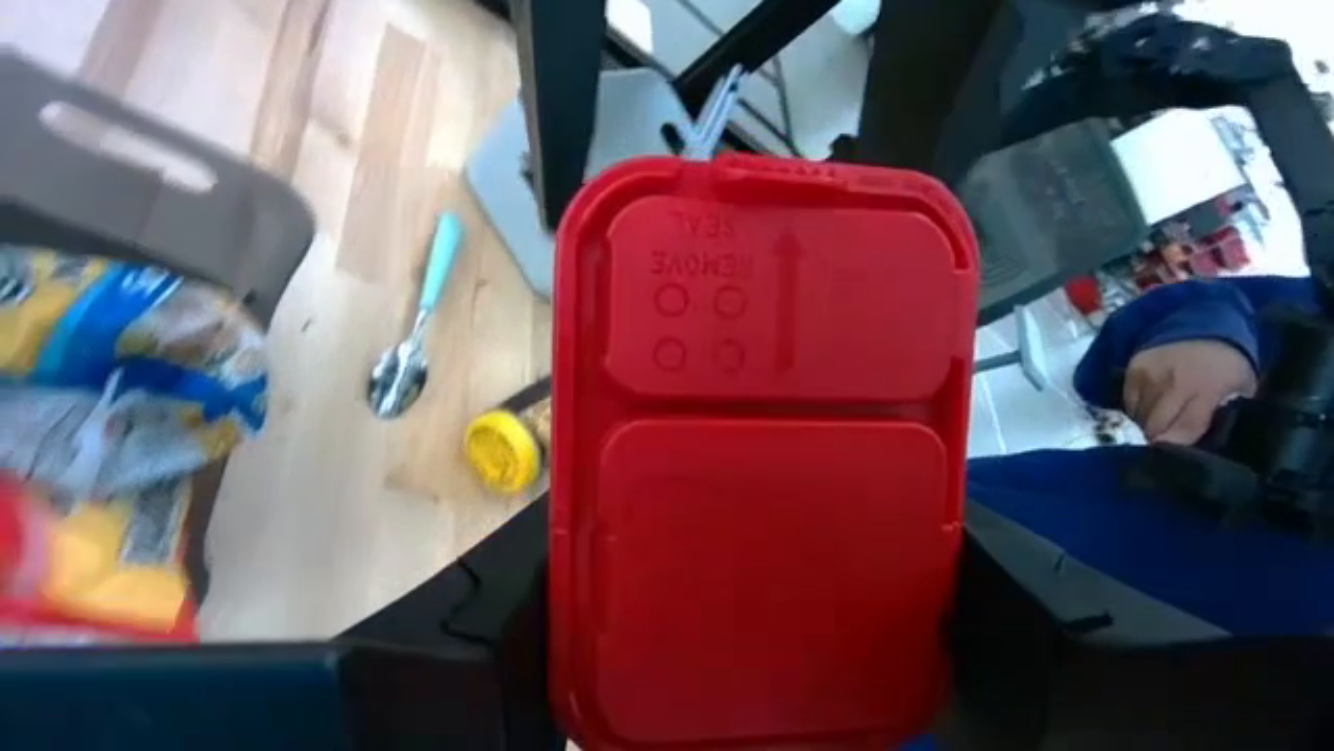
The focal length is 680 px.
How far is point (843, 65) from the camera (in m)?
4.137
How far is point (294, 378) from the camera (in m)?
0.351
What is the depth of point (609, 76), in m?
0.535
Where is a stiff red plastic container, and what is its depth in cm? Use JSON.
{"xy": [766, 278], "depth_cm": 7.0}
